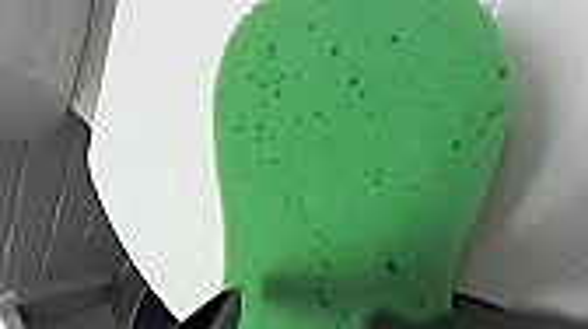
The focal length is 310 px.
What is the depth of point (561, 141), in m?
0.122
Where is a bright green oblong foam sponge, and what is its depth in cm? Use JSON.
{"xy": [358, 99], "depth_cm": 10.5}
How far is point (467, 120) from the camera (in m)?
0.088
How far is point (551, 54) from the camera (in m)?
0.122
